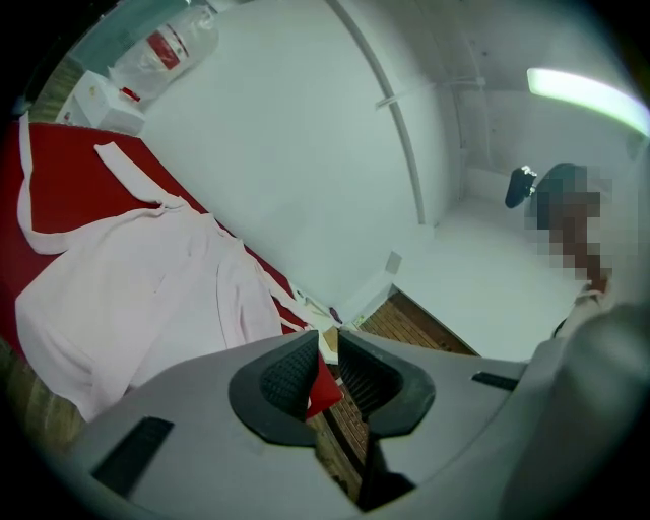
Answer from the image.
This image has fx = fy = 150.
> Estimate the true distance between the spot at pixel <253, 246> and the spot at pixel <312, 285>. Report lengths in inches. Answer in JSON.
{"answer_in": 22.2}
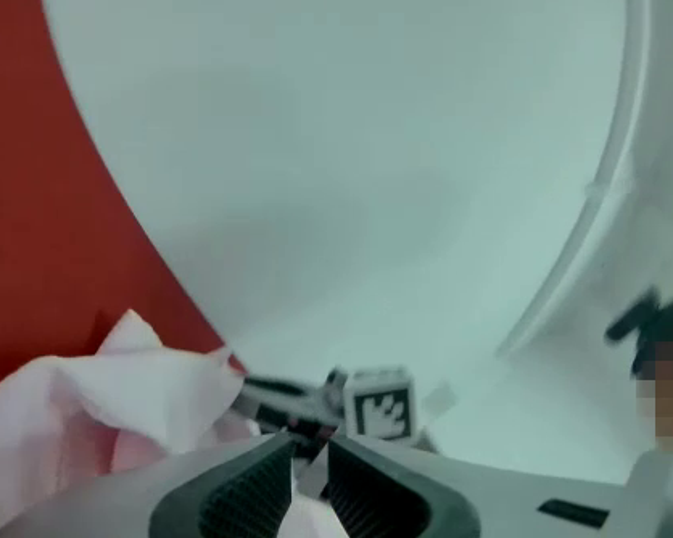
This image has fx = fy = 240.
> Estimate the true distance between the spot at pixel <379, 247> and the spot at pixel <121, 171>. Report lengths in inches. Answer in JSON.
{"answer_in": 15.3}
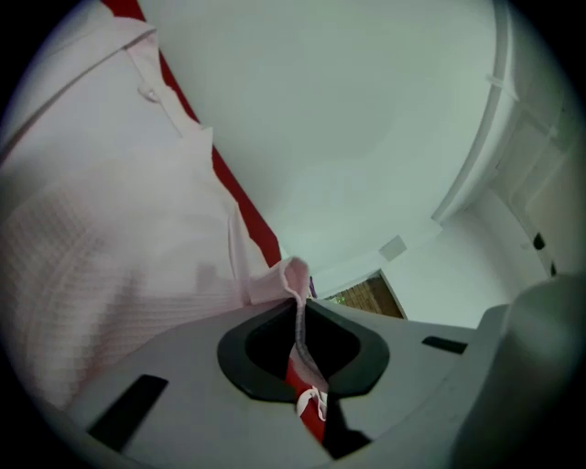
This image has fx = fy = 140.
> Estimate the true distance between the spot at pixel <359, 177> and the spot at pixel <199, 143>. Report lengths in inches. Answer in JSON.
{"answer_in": 18.5}
